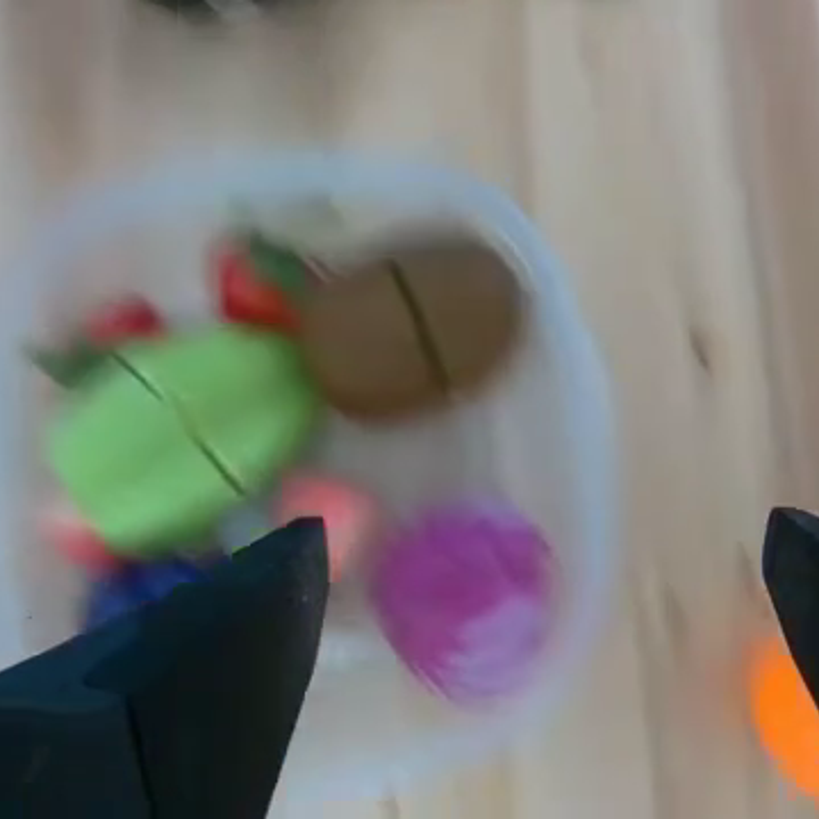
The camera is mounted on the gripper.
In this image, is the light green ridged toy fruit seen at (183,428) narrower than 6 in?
Yep.
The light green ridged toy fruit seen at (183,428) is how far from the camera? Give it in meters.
0.193
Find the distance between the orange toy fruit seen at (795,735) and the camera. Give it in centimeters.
19.9
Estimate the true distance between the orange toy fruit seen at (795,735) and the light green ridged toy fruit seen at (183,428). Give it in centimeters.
18.4
